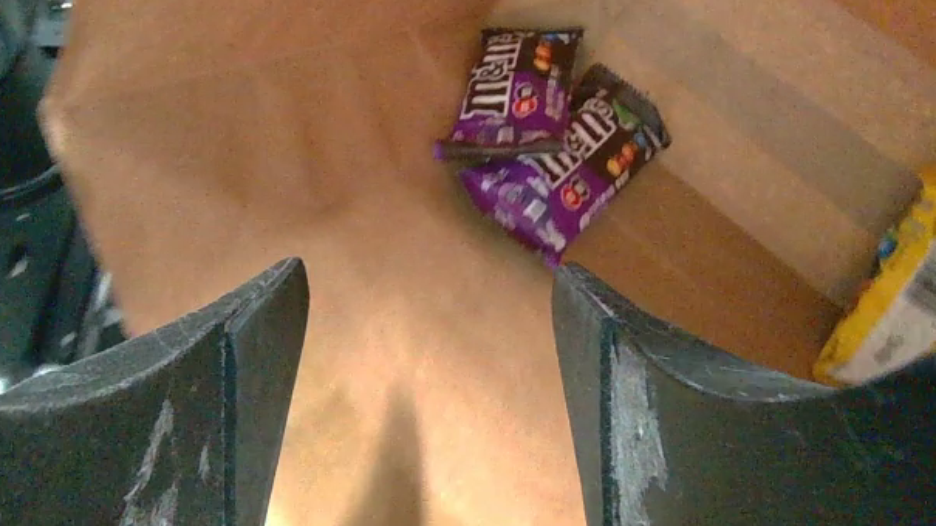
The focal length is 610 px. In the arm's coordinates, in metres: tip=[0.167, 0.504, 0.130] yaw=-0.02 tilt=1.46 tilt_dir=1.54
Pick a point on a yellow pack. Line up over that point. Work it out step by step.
Yellow pack: pixel (890, 313)
Spot straight below the gripper: (405, 374)
Offset right in the image: about 0.211 m
Offset up in the image: about 0.037 m
Image right, in the arm's axes = (cos(yaw), sin(yaw)) = (cos(-0.02), sin(-0.02)) = (1.000, -0.020)
Image up, in the arm's axes = (-sin(yaw), cos(yaw)) = (0.020, 1.000)
Move = offset right * image right + offset up * image up = 0.211 * (1.000, -0.020) + 0.037 * (0.020, 1.000) = (0.212, 0.033) m
New position = tip + move = (0.167, 0.504) + (0.212, 0.033) = (0.379, 0.537) m
Length of the move = sqrt(0.212^2 + 0.033^2) = 0.215 m
Lined up before the move (within 0.02 m)? 0.215 >= 0.02, so no
